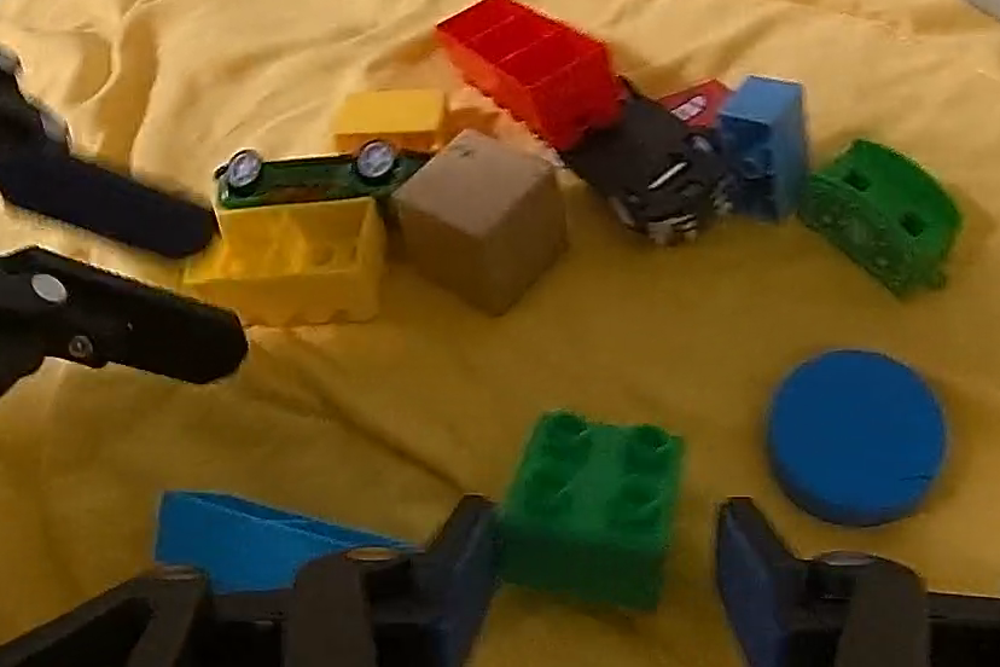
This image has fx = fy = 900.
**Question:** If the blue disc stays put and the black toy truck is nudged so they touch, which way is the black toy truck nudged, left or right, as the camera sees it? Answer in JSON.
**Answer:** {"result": "right"}

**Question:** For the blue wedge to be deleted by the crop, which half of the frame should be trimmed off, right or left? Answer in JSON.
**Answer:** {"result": "left"}

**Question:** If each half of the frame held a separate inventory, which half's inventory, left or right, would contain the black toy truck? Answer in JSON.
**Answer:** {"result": "right"}

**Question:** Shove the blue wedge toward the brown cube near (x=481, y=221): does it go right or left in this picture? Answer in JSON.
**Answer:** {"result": "right"}

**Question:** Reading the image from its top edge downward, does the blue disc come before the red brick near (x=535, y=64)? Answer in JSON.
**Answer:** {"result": "no"}

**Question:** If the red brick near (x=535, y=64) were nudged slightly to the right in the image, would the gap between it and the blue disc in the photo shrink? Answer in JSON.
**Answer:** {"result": "yes"}

